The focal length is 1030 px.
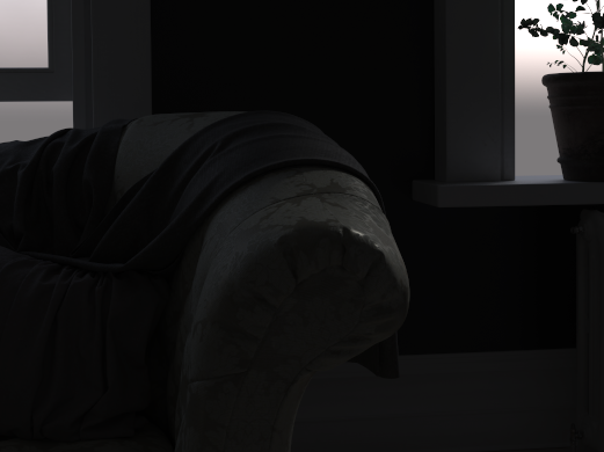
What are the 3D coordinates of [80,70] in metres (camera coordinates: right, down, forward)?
(-0.68, -0.48, 3.11)

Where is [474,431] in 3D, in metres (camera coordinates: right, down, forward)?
(0.58, 0.68, 3.49)

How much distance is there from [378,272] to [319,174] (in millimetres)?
361

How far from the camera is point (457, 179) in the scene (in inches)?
130

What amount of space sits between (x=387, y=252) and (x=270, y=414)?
0.33 metres

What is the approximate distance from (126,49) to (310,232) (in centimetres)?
162

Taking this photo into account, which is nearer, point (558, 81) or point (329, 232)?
point (329, 232)

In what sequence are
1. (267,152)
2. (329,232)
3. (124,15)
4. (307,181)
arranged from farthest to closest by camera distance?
(124,15)
(267,152)
(307,181)
(329,232)

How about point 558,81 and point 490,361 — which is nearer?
point 558,81

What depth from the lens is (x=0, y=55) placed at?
10.3 ft

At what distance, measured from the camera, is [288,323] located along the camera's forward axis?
1683 millimetres

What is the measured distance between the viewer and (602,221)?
3174 mm

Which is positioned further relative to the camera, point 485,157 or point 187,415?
point 485,157

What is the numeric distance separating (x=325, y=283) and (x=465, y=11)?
1811 mm

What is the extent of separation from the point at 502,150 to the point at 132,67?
1.22 metres

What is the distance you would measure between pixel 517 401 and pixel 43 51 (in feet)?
6.37

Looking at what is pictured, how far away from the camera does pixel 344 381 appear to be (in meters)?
3.43

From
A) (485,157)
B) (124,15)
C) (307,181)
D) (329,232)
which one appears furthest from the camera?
(485,157)

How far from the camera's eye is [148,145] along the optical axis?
2.43 m

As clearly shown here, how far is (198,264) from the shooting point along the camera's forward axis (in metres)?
2.01

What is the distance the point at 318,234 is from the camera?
65.7 inches

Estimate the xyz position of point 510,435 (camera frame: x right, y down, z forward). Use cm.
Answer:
(70, 70, 352)

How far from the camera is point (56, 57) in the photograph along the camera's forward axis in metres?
3.15
